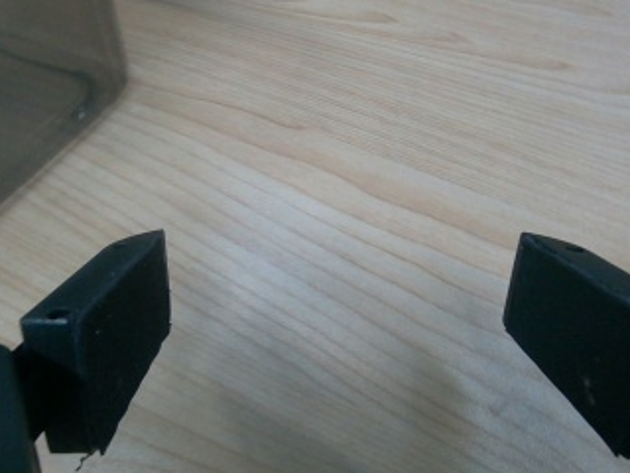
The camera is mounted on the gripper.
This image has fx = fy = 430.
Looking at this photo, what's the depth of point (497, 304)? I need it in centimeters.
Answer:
Approximately 12.9 cm.
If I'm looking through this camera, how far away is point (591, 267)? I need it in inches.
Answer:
It's about 3.1 in away.
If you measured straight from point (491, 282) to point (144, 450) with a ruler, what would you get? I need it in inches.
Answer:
Best guess: 4.2 in.
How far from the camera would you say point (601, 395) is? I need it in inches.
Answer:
Depth: 2.9 in.
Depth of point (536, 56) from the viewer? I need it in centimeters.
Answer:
Estimated at 20.3 cm.
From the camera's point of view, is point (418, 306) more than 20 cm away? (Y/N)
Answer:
N.
